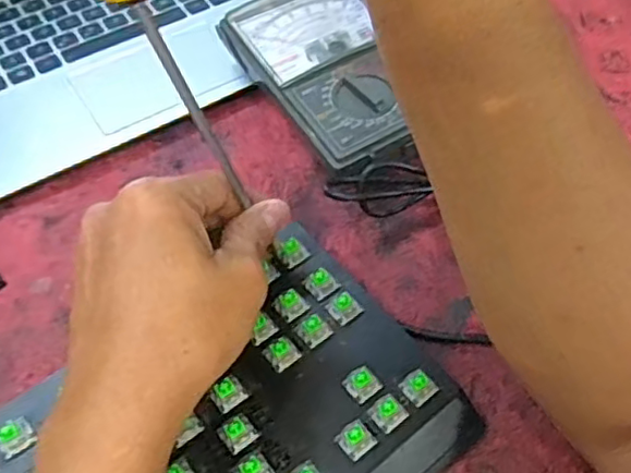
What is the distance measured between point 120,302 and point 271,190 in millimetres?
186

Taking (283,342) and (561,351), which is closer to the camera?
(561,351)

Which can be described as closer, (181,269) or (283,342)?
(181,269)

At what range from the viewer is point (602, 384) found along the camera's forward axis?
0.755 feet

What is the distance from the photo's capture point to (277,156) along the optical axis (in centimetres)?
44.9

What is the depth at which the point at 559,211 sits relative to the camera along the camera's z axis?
0.652ft

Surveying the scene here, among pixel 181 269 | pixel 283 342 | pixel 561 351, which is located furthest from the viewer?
pixel 283 342

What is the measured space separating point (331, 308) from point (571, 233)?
0.16 meters

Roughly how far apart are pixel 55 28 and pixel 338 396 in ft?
1.24

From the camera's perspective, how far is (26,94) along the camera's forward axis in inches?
19.63

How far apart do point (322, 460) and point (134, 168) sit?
24.5 centimetres

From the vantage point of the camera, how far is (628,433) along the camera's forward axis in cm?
23.9

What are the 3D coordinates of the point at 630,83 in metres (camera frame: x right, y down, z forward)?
(0.225, -0.109, 0.441)

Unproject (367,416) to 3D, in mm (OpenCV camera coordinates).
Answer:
(26, 85, 305)

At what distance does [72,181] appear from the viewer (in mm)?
457

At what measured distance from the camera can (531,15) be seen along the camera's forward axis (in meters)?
0.17

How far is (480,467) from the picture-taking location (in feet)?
0.98

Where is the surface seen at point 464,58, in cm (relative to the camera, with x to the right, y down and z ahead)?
(4.2, -4.9, 17.9)

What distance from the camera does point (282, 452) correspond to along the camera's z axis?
30.1 cm

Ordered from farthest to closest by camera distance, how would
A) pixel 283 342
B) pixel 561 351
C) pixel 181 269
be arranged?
pixel 283 342, pixel 181 269, pixel 561 351

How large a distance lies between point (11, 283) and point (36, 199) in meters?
0.06

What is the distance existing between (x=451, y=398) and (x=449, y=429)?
1.5 cm
